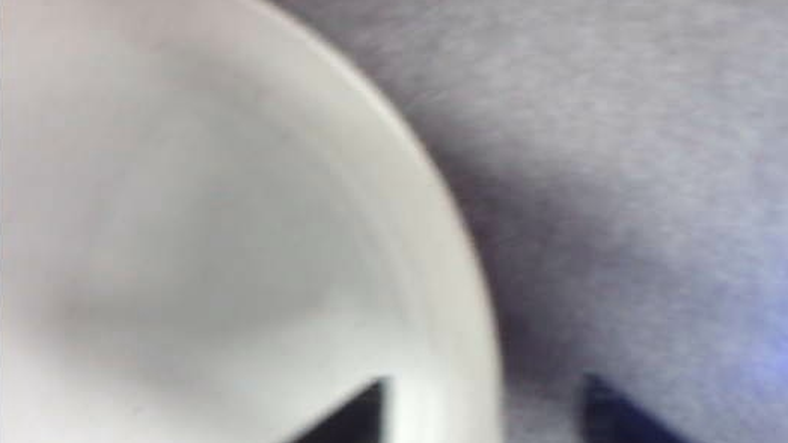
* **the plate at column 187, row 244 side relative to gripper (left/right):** Left.
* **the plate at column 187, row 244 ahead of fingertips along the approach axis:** 4.3 cm.
